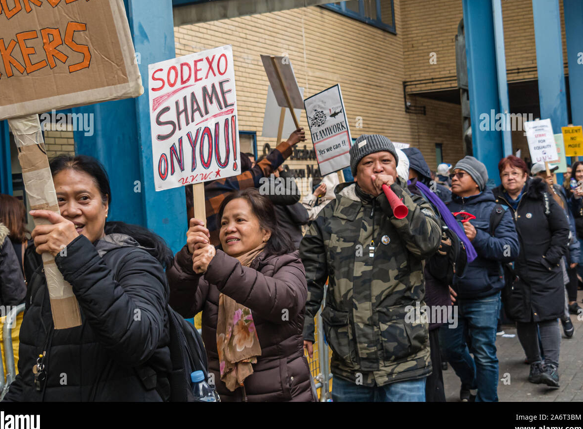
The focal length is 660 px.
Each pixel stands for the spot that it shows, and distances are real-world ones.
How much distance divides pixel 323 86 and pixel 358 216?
1245cm

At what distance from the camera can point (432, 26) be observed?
67.4 feet

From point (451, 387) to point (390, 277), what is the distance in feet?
10.7

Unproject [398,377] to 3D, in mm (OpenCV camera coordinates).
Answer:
(545, 827, 3362)

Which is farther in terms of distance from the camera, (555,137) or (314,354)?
(555,137)

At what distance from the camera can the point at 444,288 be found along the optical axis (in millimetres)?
4705

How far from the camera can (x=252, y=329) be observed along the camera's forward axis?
3.21m

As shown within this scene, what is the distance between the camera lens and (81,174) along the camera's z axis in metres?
2.34

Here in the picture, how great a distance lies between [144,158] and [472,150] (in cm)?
647

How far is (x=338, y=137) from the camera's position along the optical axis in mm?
5652

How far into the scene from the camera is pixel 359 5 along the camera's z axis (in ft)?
58.3

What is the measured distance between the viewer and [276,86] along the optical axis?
5902 millimetres

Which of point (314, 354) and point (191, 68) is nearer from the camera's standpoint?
point (191, 68)

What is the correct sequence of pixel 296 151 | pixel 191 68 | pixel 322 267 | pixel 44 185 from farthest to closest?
pixel 296 151
pixel 322 267
pixel 191 68
pixel 44 185

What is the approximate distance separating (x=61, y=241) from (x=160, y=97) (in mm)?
1162

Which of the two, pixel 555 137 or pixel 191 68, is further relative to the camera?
pixel 555 137

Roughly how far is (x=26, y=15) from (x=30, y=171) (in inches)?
20.7

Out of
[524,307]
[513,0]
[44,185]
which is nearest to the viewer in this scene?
[44,185]

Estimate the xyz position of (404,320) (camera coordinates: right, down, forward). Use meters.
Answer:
(0.58, 0.55, 3.40)

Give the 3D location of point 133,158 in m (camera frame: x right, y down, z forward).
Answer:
(-1.03, -0.36, 4.27)

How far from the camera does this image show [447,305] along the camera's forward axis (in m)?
4.72

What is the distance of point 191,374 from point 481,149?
7.63m

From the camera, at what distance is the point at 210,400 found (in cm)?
235
